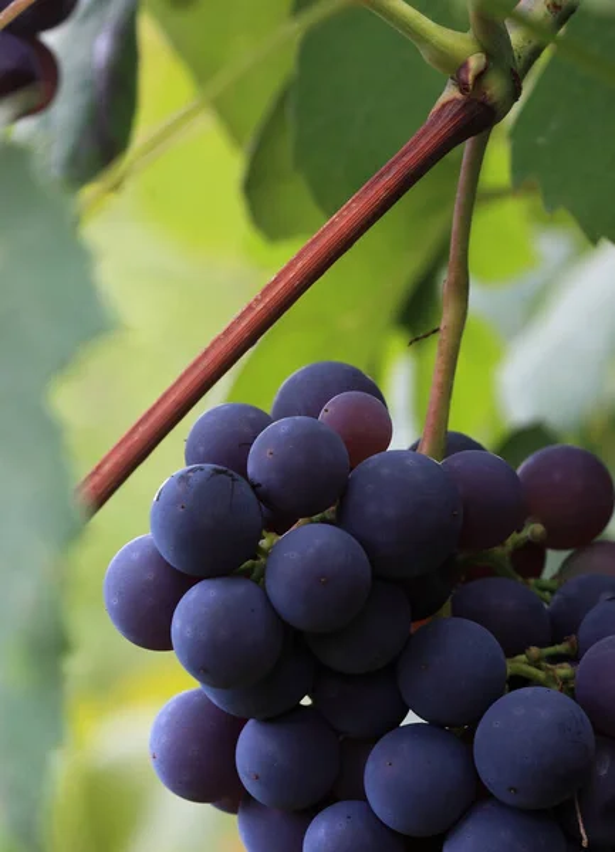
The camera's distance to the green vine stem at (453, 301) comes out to 0.262 m.
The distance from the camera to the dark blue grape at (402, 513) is 0.229 m.
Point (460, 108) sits 0.240 m from the camera.
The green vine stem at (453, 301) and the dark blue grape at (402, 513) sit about 0.046 m from each other.
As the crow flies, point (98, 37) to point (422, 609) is 0.140 m.
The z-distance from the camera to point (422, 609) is 0.245 m.
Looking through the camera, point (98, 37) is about 0.324 m away.
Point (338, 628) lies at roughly 0.231 m from the camera.
